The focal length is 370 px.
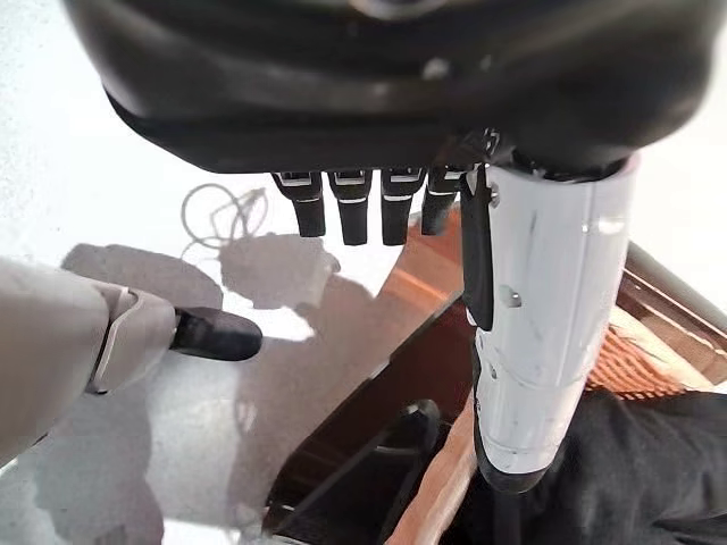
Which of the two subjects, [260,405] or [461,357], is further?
[260,405]

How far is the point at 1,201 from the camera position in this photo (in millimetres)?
416

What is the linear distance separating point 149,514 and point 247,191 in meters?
0.42

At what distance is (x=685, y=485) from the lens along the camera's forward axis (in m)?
0.18

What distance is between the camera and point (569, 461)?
17.7 cm

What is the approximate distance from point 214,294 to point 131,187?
16.9cm

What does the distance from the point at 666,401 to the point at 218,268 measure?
48.4cm

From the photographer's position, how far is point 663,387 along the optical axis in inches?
9.66

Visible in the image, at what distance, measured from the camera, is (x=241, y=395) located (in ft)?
1.61

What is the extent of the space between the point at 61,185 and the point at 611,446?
1.914ft

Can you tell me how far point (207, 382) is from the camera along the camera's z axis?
18.84 inches

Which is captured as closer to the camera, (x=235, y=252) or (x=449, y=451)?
(x=449, y=451)

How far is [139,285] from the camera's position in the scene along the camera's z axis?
45.8 centimetres

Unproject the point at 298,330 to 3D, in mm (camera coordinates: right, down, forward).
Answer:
(-108, 91, 531)

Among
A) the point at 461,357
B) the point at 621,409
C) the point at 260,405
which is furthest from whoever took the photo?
the point at 260,405

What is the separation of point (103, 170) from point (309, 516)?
0.47 m

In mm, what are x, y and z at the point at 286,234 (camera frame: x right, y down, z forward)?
(-126, -49, 540)

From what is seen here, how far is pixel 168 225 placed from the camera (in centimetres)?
47.8

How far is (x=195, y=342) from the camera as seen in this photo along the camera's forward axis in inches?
17.26

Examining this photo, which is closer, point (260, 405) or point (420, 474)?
point (420, 474)

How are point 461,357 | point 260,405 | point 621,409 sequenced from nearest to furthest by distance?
point 621,409 < point 461,357 < point 260,405

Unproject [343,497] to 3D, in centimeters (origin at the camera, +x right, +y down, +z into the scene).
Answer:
(-2.8, 21.9, 35.1)

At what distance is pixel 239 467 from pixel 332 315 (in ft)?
0.76
